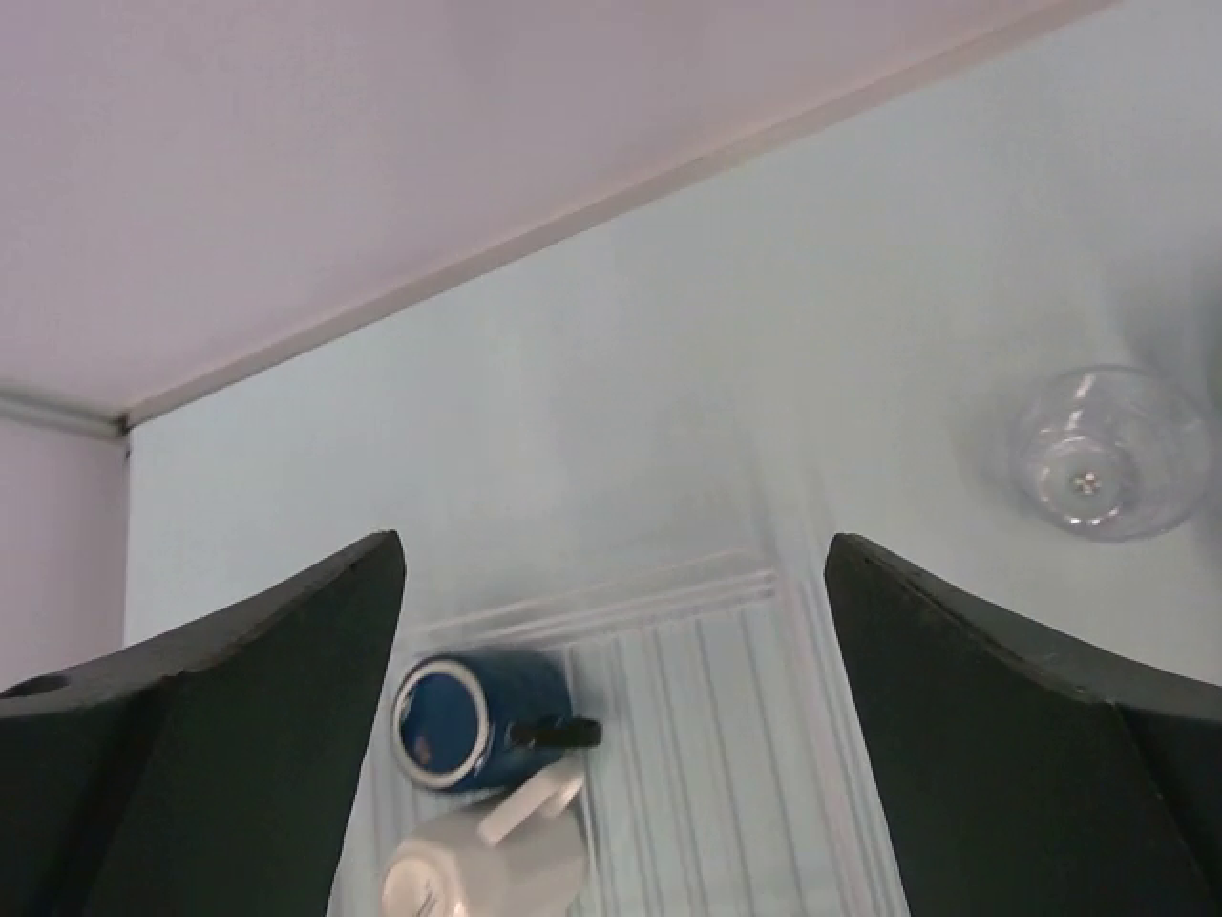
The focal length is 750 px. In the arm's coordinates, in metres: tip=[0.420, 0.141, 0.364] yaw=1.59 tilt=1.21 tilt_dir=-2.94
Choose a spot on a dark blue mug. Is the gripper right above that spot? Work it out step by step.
Dark blue mug: at (482, 717)
Going straight down, the gripper lands at: (874, 634)
Offset right in the picture ≈ -0.208 m
Offset up in the picture ≈ -0.046 m
Picture right, in the arm's axes = (cos(yaw), sin(yaw)) = (cos(1.59), sin(1.59)) = (-0.019, 1.000)
Picture up, in the arm's axes = (-sin(yaw), cos(yaw)) = (-1.000, -0.019)
Move = offset right × picture right + offset up × picture up = -0.208 × (-0.019, 1.000) + (-0.046) × (-1.000, -0.019) = (0.050, -0.207) m
Goal = tip + move = (0.420, 0.141) + (0.050, -0.207) = (0.470, -0.066) m
Distance to move = √(0.050² + (-0.207)²) = 0.213 m
Lined up (within 0.02 m)? 0.213 ≥ 0.02, so no
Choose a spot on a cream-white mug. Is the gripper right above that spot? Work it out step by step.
Cream-white mug: at (499, 858)
Going straight down, the gripper lands at: (874, 634)
Offset right in the picture ≈ -0.194 m
Offset up in the picture ≈ -0.120 m
Picture right, in the arm's axes = (cos(yaw), sin(yaw)) = (cos(1.59), sin(1.59)) = (-0.019, 1.000)
Picture up, in the arm's axes = (-sin(yaw), cos(yaw)) = (-1.000, -0.019)
Move = offset right × picture right + offset up × picture up = -0.194 × (-0.019, 1.000) + (-0.120) × (-1.000, -0.019) = (0.124, -0.192) m
Goal = tip + move = (0.420, 0.141) + (0.124, -0.192) = (0.544, -0.051) m
Distance to move = √(0.124² + (-0.192)²) = 0.229 m
Lined up (within 0.02 m)? 0.229 ≥ 0.02, so no
